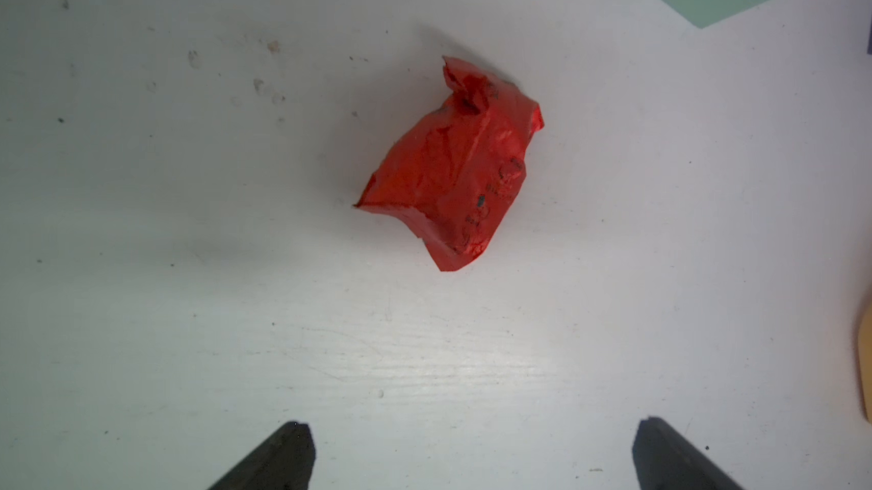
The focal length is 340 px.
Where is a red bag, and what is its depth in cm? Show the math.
Pixel: (446, 180)
Endpoints: (406, 133), (514, 200)
Size in the image = √((514 - 406)² + (200 - 133)²) = 127 px
Physical size ≈ 5.1 cm
Distance from the camera = focal length · physical size / size in the image = 340 · 5.1 / 127 = 13.7 cm
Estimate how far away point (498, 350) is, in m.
0.18
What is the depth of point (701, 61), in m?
0.19
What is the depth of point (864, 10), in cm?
21.4
